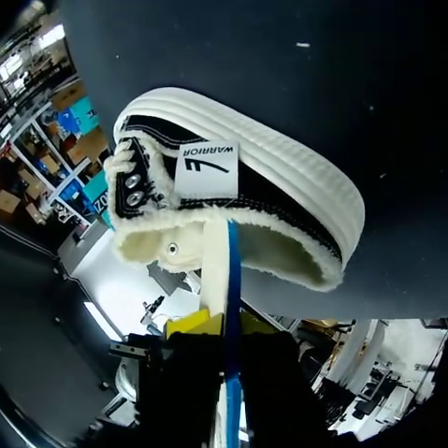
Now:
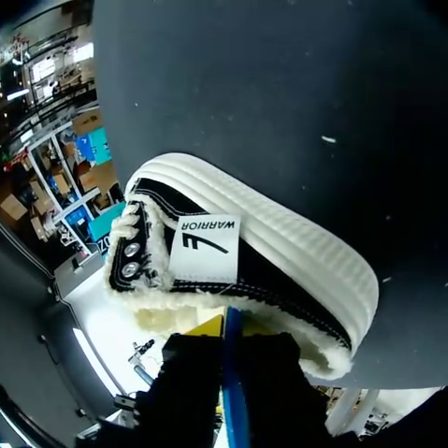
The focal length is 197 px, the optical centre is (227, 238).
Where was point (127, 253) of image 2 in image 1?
[129, 185]
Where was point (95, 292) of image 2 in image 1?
[102, 259]
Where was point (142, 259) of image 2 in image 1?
[146, 187]
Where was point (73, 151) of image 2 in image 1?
[56, 129]
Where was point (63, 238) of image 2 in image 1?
[60, 216]
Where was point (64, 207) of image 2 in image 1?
[56, 185]
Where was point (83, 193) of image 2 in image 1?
[73, 166]
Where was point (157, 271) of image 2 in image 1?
[163, 194]
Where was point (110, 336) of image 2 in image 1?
[121, 301]
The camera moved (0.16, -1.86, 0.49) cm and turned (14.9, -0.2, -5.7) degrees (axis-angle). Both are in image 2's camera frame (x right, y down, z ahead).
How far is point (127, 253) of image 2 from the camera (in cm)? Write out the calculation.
In image 1: (129, 185)
Lens distortion: too large to triangulate
Depth by eye ≈ 11.2 cm
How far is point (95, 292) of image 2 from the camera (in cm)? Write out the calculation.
In image 1: (102, 259)
Lens distortion: too large to triangulate
Depth by eye ≈ 313.5 cm
